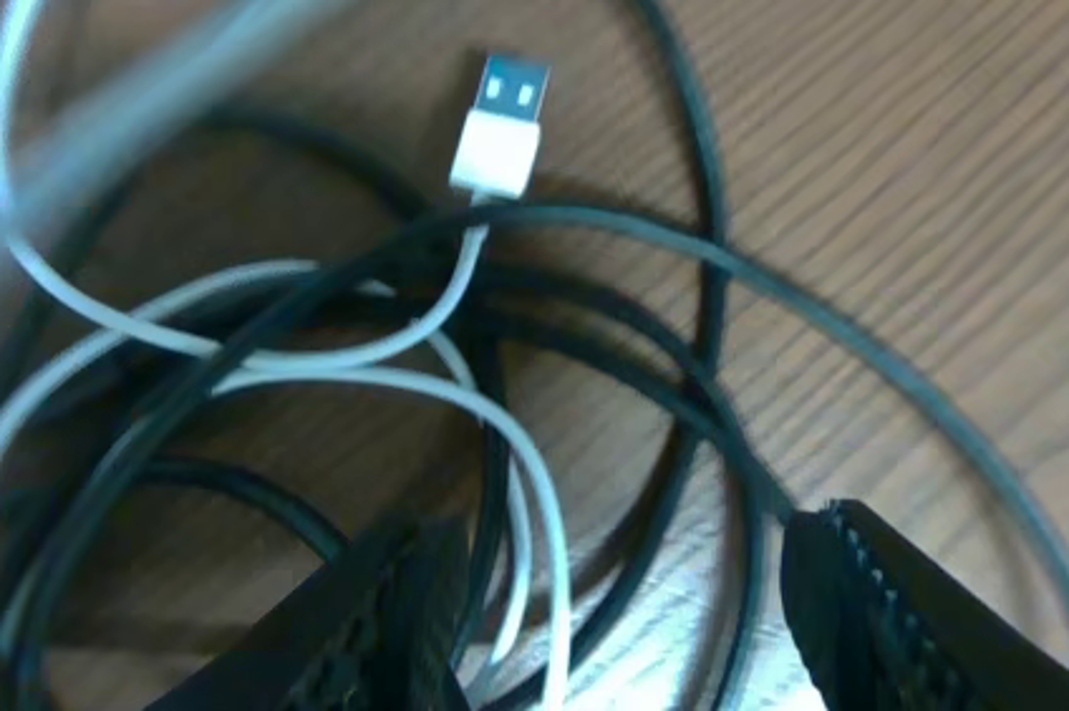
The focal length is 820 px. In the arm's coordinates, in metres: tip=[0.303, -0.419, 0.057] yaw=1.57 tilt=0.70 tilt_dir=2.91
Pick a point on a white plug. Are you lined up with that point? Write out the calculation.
White plug: pixel (495, 127)
Spot straight below the gripper: (564, 513)
Gap right in the image ~ -0.014 m
Gap up in the image ~ 0.068 m
Image right, in the arm's axes = (cos(yaw), sin(yaw)) = (cos(1.57), sin(1.57)) = (0.001, 1.000)
Image up, in the arm's axes = (-sin(yaw), cos(yaw)) = (-1.000, 0.001)
Move = gap right * image right + gap up * image up = -0.014 * (0.001, 1.000) + 0.068 * (-1.000, 0.001) = (-0.068, -0.014) m
New position = tip + move = (0.303, -0.419) + (-0.068, -0.014) = (0.235, -0.433) m
Length of the move = sqrt((-0.068)**2 + (-0.014)**2) = 0.069 m
Lined up (within 0.02 m)? 0.069 >= 0.02, so no
